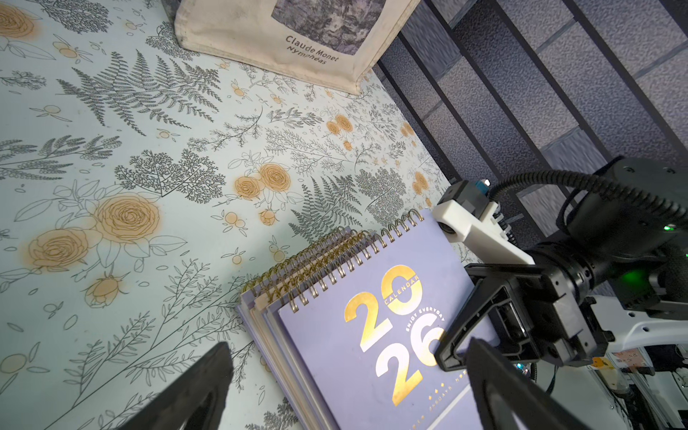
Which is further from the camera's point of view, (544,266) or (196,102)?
(196,102)

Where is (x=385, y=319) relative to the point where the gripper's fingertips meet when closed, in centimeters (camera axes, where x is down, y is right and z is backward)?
(2.9, 3.1, -10.0)

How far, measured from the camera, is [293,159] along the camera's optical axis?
340mm

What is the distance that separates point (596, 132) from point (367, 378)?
671mm

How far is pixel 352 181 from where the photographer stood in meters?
0.402

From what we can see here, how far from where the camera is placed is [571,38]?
0.488 metres

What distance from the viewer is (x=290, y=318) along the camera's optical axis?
171 millimetres

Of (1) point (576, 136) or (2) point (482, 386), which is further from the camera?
(1) point (576, 136)

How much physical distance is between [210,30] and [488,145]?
2.082 ft

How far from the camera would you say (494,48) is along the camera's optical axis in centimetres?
56.3

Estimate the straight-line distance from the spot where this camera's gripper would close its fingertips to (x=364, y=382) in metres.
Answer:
0.108

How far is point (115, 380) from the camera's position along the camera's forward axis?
0.511ft

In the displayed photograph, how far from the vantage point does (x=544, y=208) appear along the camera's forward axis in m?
0.603

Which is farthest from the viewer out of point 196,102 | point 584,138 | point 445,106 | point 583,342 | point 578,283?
point 445,106

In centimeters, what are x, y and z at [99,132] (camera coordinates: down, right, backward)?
(-6.6, -21.7, -21.0)

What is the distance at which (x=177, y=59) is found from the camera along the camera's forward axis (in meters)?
0.294

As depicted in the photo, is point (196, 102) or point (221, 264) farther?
point (196, 102)

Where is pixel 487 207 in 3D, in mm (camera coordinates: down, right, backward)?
(-5, 129, -222)

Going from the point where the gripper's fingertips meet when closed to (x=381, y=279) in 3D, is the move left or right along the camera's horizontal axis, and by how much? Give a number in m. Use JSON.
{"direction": "right", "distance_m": 0.028}

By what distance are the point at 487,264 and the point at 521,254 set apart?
0.034m

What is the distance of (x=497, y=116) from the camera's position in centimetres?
60.2

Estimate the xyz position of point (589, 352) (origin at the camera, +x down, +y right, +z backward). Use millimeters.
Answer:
(97, 179, -178)

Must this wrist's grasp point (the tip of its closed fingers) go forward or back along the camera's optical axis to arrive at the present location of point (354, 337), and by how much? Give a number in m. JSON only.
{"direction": "forward", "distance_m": 0.089}

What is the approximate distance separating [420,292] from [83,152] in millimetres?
300

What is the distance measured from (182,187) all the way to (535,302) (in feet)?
1.070

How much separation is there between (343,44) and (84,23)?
316mm

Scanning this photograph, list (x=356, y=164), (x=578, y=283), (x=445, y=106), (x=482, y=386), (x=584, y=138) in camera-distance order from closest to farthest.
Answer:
(x=482, y=386) < (x=578, y=283) < (x=356, y=164) < (x=584, y=138) < (x=445, y=106)
